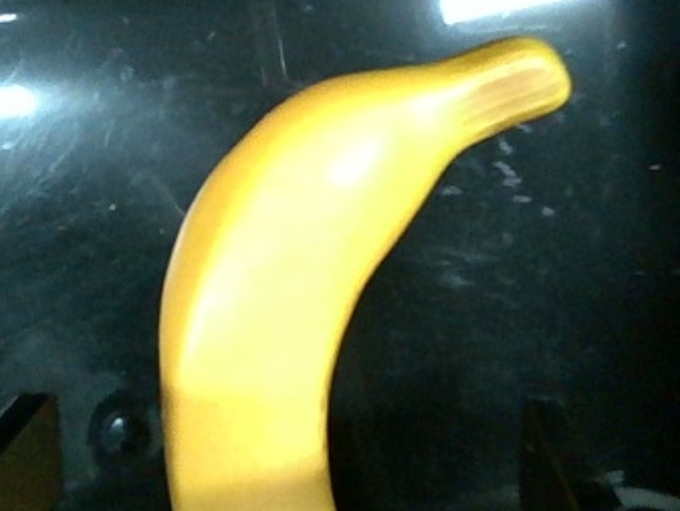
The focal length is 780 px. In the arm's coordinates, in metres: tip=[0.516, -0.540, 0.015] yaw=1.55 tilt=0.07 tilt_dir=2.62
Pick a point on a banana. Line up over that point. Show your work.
Banana: pixel (275, 342)
Where the gripper would land: (290, 441)
Offset right in the image: about -0.002 m
Offset up in the image: about 0.026 m
Image right, in the arm's axes = (cos(yaw), sin(yaw)) = (cos(1.55), sin(1.55)) = (0.021, 1.000)
Image up, in the arm's axes = (-sin(yaw), cos(yaw)) = (-1.000, 0.021)
Move = offset right * image right + offset up * image up = -0.002 * (0.021, 1.000) + 0.026 * (-1.000, 0.021) = (-0.026, -0.001) m
New position = tip + move = (0.516, -0.540) + (-0.026, -0.001) = (0.490, -0.541) m
Distance to move = sqrt((-0.026)^2 + (-0.001)^2) = 0.026 m
Already lined up (within 0.02 m)? 0.026 >= 0.02, so no
